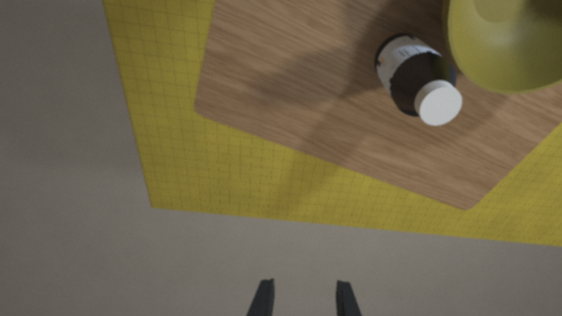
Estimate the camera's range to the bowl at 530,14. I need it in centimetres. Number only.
28.4
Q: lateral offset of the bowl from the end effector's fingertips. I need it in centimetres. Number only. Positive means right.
21.1
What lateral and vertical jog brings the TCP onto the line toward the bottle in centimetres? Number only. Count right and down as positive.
(8.4, -6.7)
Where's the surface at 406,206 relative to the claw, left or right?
right
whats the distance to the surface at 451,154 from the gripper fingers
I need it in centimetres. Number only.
32.1
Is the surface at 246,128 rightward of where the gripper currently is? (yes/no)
no
